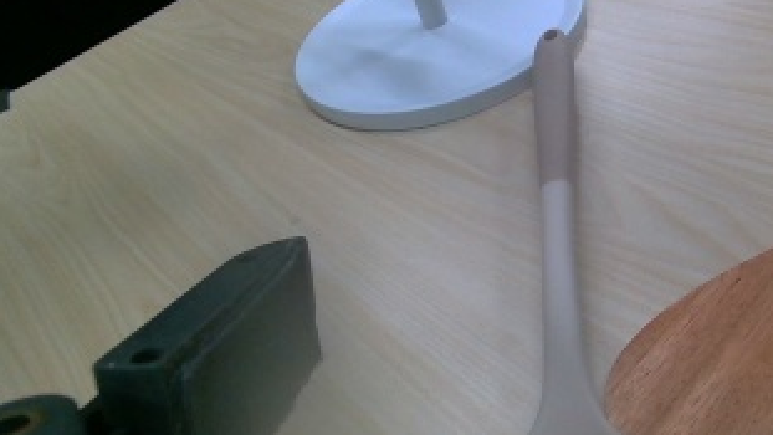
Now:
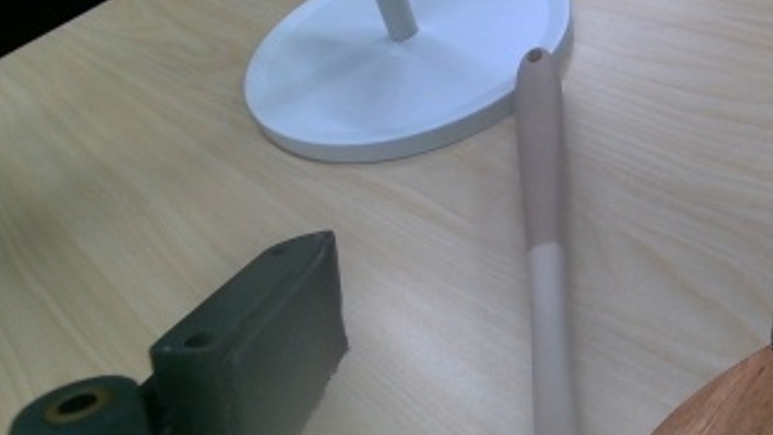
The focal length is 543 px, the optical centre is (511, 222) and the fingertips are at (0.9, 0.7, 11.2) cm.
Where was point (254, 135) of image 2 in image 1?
[304, 110]
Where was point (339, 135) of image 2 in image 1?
[377, 107]
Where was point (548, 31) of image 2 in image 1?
[563, 17]
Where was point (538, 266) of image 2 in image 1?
[549, 203]
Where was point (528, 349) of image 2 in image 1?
[539, 270]
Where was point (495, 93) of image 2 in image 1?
[515, 68]
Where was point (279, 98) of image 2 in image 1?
[325, 79]
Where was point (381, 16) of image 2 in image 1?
[416, 8]
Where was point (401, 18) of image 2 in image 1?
[433, 10]
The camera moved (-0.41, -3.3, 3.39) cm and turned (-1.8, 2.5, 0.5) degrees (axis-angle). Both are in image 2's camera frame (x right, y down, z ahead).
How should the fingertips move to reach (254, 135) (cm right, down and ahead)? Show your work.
Match in image 1: (304, 110)
Lens distortion: small
Without the rotation = (304, 110) rotated by (1.8, -2.5, -0.5) degrees = (274, 92)
Disparity in y = 92 - 135 = -43 px
Pixels from centre = 92 - 222 = -130 px
Depth = (focal length × move down - pixels from centre × move ahead) / disparity = (543 × (-3.3) - (-130) × 3.39) / (-43) = (-1791.9 - (-440.7)) / (-43) = -1351.2 / (-43) = 31.4 cm
Right of the camera = (x - centre x) × depth / focal length = (254 - 511) × 31.4 / 543 = -14.9 cm
Down from the camera = (y - centre y) × depth / focal length = (135 - 222) × 31.4 / 543 = -5.0 cm
Offset = (right, down, depth) - fingertips = (-14.9, -5.0, 31.4) - (0.9, 0.7, 11.2) = (-15.8, -5.7, 20.2) cm
Is that point where the fingertips would close? no
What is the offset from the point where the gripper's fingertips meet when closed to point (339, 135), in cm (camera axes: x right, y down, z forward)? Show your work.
Match in image 1: (377, 107)
Lens distortion: small
Without the rotation = (377, 107) rotated by (1.8, -2.5, -0.5) degrees = (349, 89)
Disparity in y = 89 - 135 = -46 px
Pixels from centre = 89 - 222 = -133 px
Depth = (focal length × move down - pixels from centre × move ahead) / disparity = (543 × (-3.3) - (-133) × 3.39) / (-46) = (-1791.9 - (-450.87)) / (-46) = -1341.03 / (-46) = 29.2 cm
Right of the camera = (x - centre x) × depth / focal length = (339 - 511) × 29.2 / 543 = -9.2 cm
Down from the camera = (y - centre y) × depth / focal length = (135 - 222) × 29.2 / 543 = -4.7 cm
Offset = (right, down, depth) - fingertips = (-9.2, -4.7, 29.2) - (0.9, 0.7, 11.2) = (-10.1, -5.4, 18.0) cm
Is that point where the fingertips would close? no
